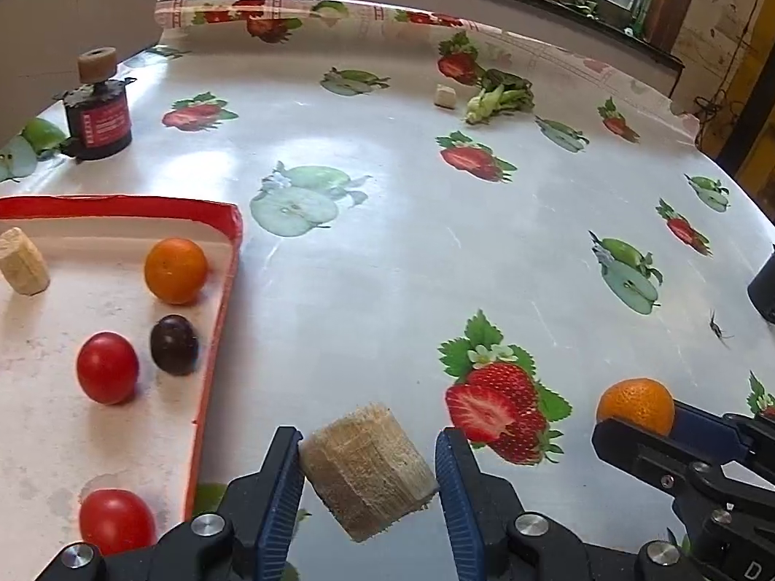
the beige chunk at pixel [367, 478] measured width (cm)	2.7
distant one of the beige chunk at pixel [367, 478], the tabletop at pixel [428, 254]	tabletop
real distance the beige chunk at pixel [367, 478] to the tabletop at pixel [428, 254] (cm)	21.2
